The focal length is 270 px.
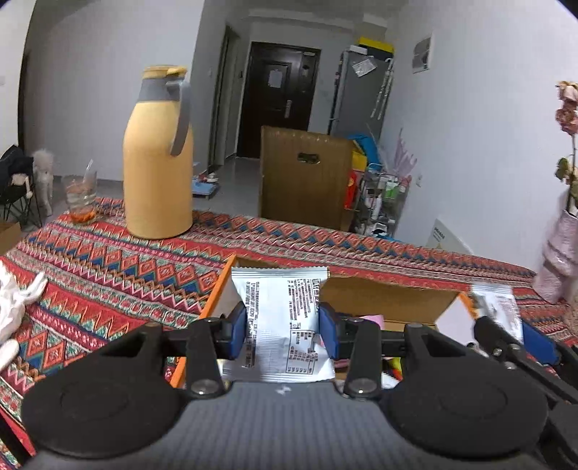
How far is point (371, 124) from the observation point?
263.8cm

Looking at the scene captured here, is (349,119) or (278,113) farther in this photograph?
(278,113)

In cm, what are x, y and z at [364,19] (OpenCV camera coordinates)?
(103.7, -289.3, 251.8)

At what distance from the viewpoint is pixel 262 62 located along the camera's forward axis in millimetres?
3808

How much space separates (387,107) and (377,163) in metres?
0.740

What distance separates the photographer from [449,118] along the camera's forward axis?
1.293 meters

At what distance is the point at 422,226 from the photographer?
1.593 meters

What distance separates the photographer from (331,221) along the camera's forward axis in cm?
117.2

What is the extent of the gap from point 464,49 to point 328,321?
180.5cm

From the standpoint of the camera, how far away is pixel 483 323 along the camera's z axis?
0.140 meters

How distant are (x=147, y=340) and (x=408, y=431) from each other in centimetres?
8.3

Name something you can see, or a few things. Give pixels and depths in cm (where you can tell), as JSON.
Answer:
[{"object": "brown carton", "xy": [307, 181], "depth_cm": 107.1}, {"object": "orange-rimmed cardboard box", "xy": [387, 300], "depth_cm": 34.0}, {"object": "glass", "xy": [80, 197]}, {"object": "tall yellow thermos", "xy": [157, 159], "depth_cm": 39.5}, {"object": "patterned tablecloth", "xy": [108, 260], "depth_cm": 37.6}, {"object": "white snack packet", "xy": [280, 307], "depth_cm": 14.1}]

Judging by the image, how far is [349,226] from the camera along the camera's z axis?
187.7 cm

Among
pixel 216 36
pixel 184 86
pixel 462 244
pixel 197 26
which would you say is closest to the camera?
pixel 184 86

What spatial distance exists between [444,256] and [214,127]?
11.371ft

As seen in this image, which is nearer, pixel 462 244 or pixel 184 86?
pixel 184 86

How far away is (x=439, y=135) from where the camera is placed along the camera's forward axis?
142.3 centimetres

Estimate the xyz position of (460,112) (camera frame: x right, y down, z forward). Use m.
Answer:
(1.000, -0.738, 1.176)
